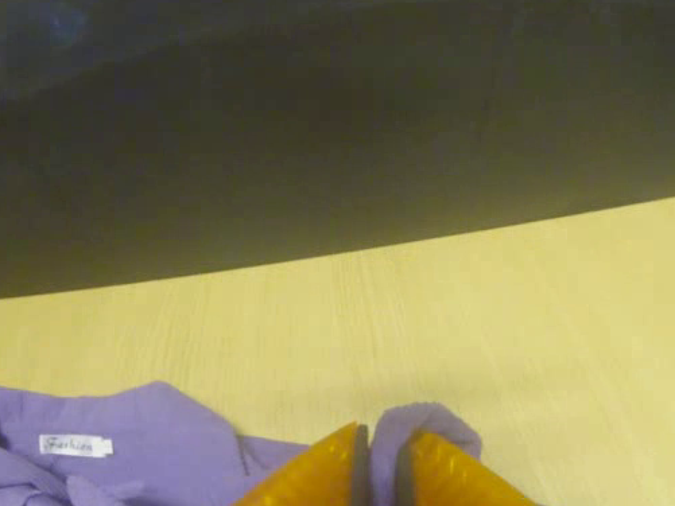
Give me the range from the camera to the point at (278, 45). Measure in millimetres. Return JSON.
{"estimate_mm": 194}
Give me the range from the camera to the table located at (589, 337). Measure in millimetres. Return JSON.
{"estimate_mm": 207}
Give me the range from the camera to the point at (516, 294). Measure in millimetres. Return JSON.
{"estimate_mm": 243}
Give me the range from the camera to the point at (209, 452). Measure in millimetres. Return JSON.
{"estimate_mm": 185}
Give me the range from the camera to the point at (547, 349). Measure in millimetres. Return JSON.
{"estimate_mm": 208}
